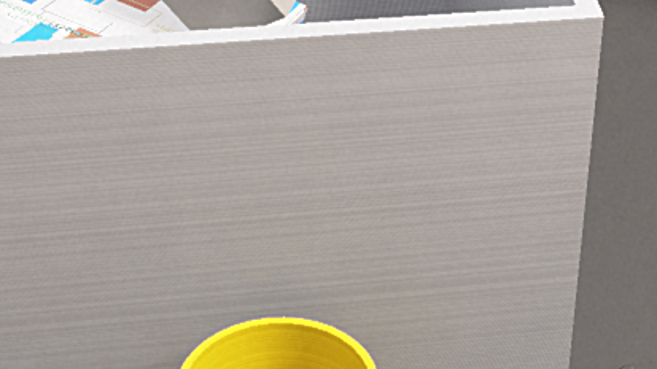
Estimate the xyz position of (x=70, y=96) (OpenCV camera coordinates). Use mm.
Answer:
(-97, -33, 688)

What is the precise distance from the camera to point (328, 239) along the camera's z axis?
74.7 cm

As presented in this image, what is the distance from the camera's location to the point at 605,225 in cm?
93.5

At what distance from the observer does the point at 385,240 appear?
29.57 inches

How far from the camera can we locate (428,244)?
0.76m

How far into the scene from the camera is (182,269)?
748mm

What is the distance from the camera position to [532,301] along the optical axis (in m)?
0.78

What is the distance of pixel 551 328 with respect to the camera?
0.79 m

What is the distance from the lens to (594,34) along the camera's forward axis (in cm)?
69.7

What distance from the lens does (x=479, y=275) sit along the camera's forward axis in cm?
77.0
